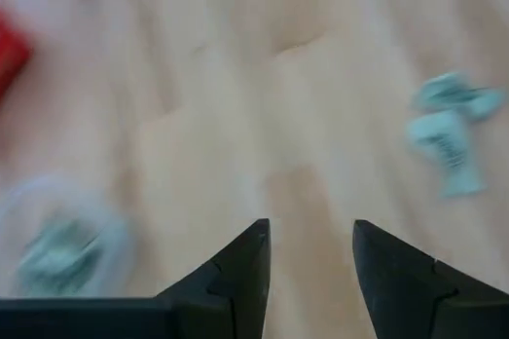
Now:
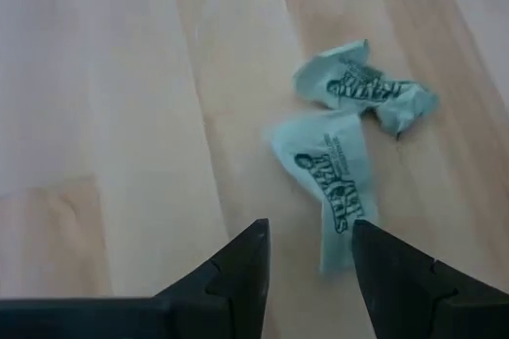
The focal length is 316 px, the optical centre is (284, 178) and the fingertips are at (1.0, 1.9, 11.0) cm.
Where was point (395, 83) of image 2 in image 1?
[475, 91]
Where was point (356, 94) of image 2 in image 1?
[451, 100]
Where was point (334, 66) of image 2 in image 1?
[437, 86]
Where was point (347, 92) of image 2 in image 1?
[446, 99]
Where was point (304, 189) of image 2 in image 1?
[433, 164]
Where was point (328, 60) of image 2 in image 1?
[433, 84]
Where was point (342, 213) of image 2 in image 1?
[458, 175]
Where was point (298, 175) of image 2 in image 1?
[428, 155]
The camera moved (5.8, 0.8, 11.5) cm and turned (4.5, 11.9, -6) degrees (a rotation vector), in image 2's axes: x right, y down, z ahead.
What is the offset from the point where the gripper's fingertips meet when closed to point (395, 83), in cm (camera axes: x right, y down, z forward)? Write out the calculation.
Match in image 1: (475, 91)
Lens distortion: small
Corrected for the turn = (475, 91) rotated by (-4.5, -11.9, 6) degrees = (398, 139)
Disparity in y = 139 - 83 = 56 px
Pixels from centre = 139 - 178 = -39 px
Depth = (focal length × move down - pixels from centre × move ahead) / disparity = (316 × 0.8 - (-39) × 11.5) / 56 = (252.8 - (-448.5)) / 56 = 701.3 / 56 = 12.5 cm
Right of the camera = (x - centre x) × depth / focal length = (395 - 284) × 12.5 / 316 = 4.4 cm
Down from the camera = (y - centre y) × depth / focal length = (83 - 178) × 12.5 / 316 = -3.8 cm
From the fingertips = (right, down, depth) - fingertips = (4.4, -3.8, 12.5) - (1.0, 1.9, 11.0) = (3.4, -5.7, 1.5) cm
Between the fingers? no
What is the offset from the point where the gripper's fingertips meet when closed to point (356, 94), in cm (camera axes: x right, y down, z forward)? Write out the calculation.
Match in image 1: (451, 100)
Lens distortion: small
Corrected for the turn = (451, 100) rotated by (-4.5, -11.9, 6) degrees = (378, 144)
Disparity in y = 144 - 94 = 50 px
Pixels from centre = 144 - 178 = -34 px
Depth = (focal length × move down - pixels from centre × move ahead) / disparity = (316 × 0.8 - (-34) × 11.5) / 50 = (252.8 - (-391)) / 50 = 643.8 / 50 = 12.9 cm
Right of the camera = (x - centre x) × depth / focal length = (356 - 284) × 12.9 / 316 = 2.9 cm
Down from the camera = (y - centre y) × depth / focal length = (94 - 178) × 12.9 / 316 = -3.4 cm
From the fingertips = (right, down, depth) - fingertips = (2.9, -3.4, 12.9) - (1.0, 1.9, 11.0) = (1.9, -5.3, 1.9) cm
Between the fingers? no
